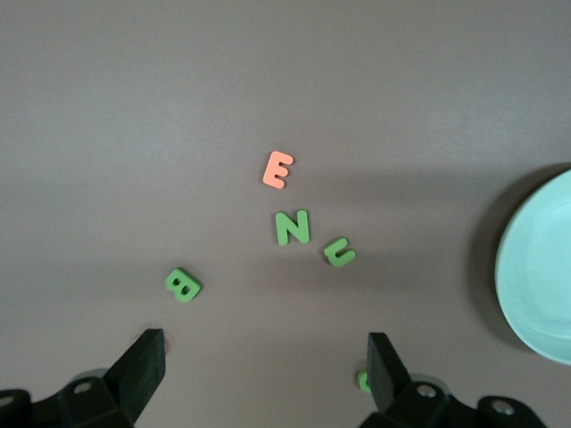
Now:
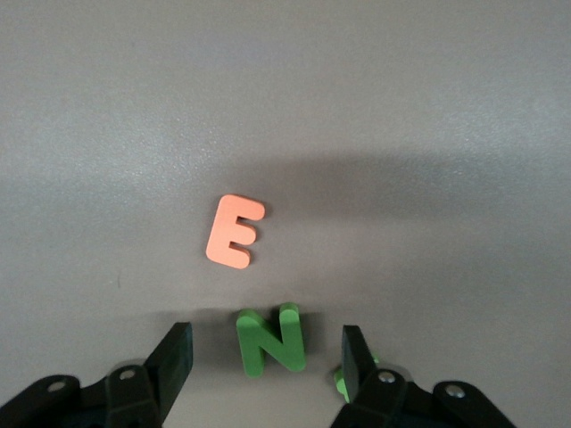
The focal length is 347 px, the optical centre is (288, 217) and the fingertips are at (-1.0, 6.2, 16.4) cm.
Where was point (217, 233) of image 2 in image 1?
[269, 170]
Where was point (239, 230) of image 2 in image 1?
[279, 169]
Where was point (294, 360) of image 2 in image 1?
[304, 236]
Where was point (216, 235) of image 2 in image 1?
[268, 171]
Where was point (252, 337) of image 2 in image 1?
[283, 224]
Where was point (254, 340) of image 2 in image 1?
[284, 225]
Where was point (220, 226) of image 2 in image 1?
[270, 167]
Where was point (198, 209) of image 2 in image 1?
[260, 157]
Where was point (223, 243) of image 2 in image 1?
[271, 175]
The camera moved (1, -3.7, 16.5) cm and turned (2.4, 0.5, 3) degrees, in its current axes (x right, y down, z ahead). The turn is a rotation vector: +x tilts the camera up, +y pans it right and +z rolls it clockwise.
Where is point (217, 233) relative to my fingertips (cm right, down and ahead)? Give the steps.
Match in image 1: (269, 170)
Lens distortion: small
With the camera's turn undone = (269, 170) rotated by (-2.4, -0.5, -3) degrees = (264, 186)
Disparity in x = 264 - 217 = 47 px
Pixels from centre = 264 - 288 = -24 px
Depth = (focal length · move right - pixels from centre · move ahead) / disparity = (347 · 1 - (-24) · 16.5) / 47 = (347 - (-396)) / 47 = 743 / 47 = 15.8 cm
Right of the camera = (x - centre x) · depth / focal length = (217 - 288) · 15.8 / 347 = -3.2 cm
Down from the camera = (y - centre y) · depth / focal length = (233 - 217) · 15.8 / 347 = 0.7 cm
From the fingertips = (right, down, depth) - fingertips = (-3.2, 0.7, 15.8) - (-1.0, 6.2, 16.4) = (-2.2, -5.5, -0.6) cm
Would closing now pinch that exact spot? no
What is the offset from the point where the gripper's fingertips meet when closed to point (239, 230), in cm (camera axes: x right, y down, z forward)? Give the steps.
Match in image 1: (279, 169)
Lens distortion: small
With the camera's turn undone = (279, 169) rotated by (-2.4, -0.5, -3) degrees = (274, 184)
Disparity in y = 184 - 230 = -46 px
Pixels from centre = 184 - 217 = -33 px
Depth = (focal length · move down - pixels from centre · move ahead) / disparity = (347 · (-3.7) - (-33) · 16.5) / (-46) = (-1283.9 - (-544.5)) / (-46) = -739.4 / (-46) = 16.1 cm
Right of the camera = (x - centre x) · depth / focal length = (239 - 288) · 16.1 / 347 = -2.3 cm
Down from the camera = (y - centre y) · depth / focal length = (230 - 217) · 16.1 / 347 = 0.6 cm
From the fingertips = (right, down, depth) - fingertips = (-2.3, 0.6, 16.1) - (-1.0, 6.2, 16.4) = (-1.3, -5.6, -0.3) cm
Would closing now pinch that exact spot? no
